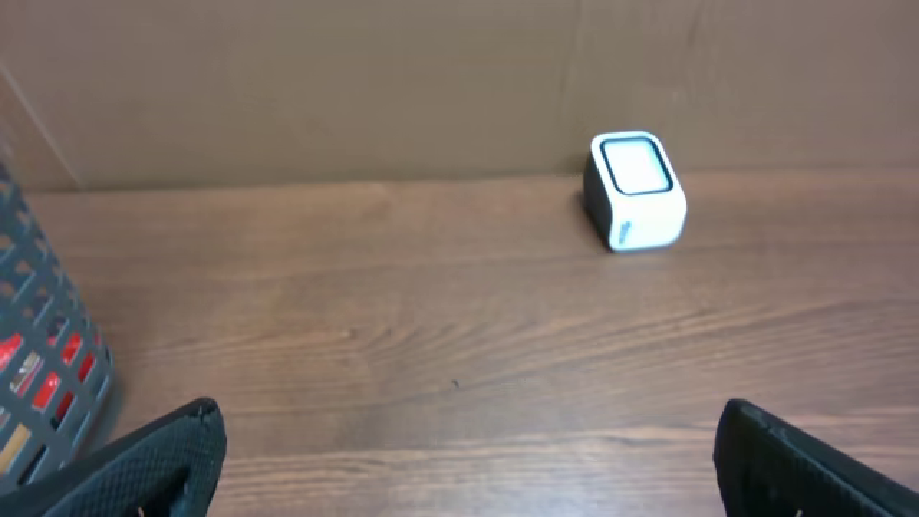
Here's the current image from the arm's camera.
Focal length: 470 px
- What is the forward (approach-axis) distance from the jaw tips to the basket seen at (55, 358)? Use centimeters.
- approx. 18.8 centimetres
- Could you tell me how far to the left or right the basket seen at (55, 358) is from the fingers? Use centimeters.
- 28.3 centimetres to the left
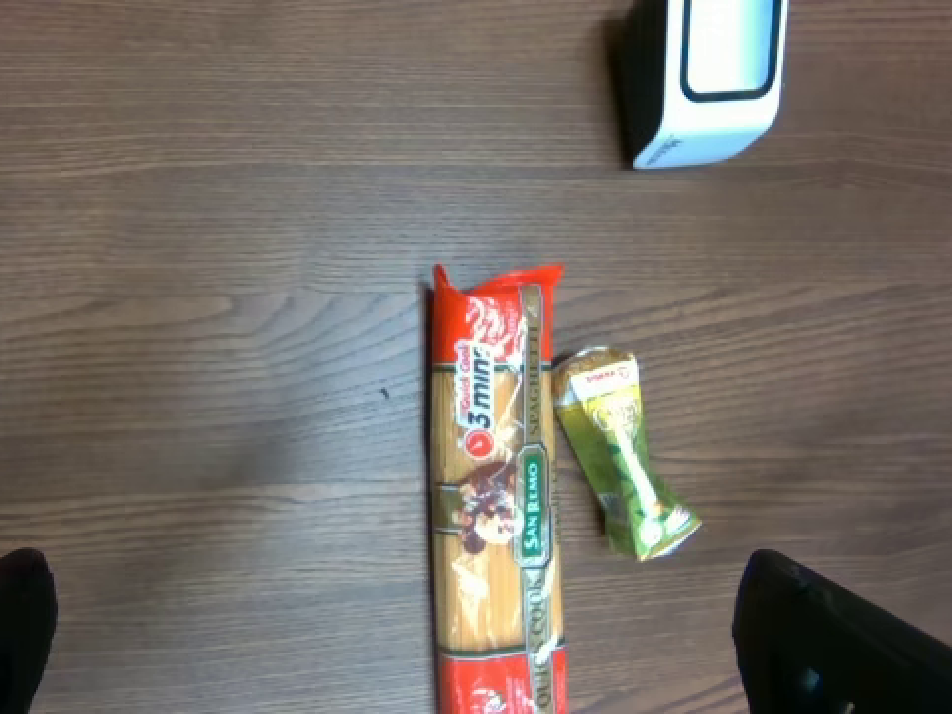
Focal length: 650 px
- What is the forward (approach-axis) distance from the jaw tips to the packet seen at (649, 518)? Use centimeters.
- approx. 24.3 centimetres
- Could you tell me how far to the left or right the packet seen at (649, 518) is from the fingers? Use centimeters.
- 16.6 centimetres to the right
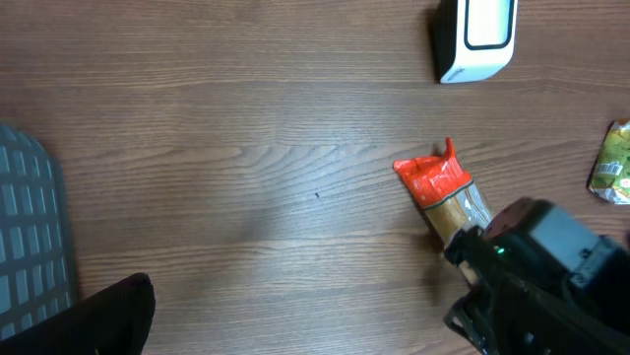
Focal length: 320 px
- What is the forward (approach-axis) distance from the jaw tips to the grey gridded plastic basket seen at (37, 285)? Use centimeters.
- approx. 13.9 centimetres
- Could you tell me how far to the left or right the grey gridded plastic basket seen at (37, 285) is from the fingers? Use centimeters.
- 24.8 centimetres to the left
